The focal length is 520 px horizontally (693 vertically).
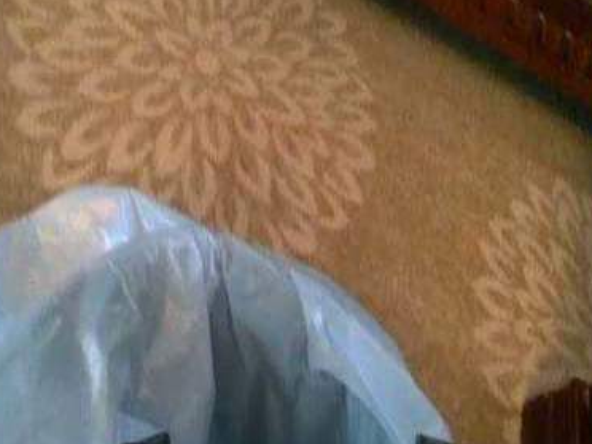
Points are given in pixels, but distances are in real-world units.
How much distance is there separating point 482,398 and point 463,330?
0.062 m

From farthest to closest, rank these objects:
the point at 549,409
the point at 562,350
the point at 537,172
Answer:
the point at 537,172 > the point at 562,350 > the point at 549,409

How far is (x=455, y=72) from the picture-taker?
0.799 meters

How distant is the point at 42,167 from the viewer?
0.507 m

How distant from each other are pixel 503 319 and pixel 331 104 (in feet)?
0.958

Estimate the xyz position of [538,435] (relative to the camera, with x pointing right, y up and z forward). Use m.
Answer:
(0.255, -0.169, 0.547)

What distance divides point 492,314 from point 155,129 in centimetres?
42.9

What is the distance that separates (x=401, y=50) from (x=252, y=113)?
0.876 ft

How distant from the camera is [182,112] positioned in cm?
59.7

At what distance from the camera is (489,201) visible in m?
0.714

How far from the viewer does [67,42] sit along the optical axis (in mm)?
582

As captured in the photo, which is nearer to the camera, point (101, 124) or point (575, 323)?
point (101, 124)

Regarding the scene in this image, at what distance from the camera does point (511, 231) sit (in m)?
0.705

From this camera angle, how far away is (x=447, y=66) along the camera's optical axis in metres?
0.798

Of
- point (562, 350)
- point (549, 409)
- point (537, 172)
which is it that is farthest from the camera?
point (537, 172)

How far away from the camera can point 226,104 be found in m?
0.625

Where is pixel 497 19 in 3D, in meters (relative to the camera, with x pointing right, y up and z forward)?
(0.253, 0.190, 0.690)

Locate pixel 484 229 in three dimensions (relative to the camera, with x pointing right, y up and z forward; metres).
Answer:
(0.243, -0.009, 0.688)

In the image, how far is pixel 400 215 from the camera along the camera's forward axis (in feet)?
2.123

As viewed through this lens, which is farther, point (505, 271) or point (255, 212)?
point (505, 271)

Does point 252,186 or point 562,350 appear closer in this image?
point 252,186

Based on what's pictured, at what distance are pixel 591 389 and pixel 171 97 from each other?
50.4 centimetres

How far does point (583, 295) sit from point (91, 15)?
67.9cm
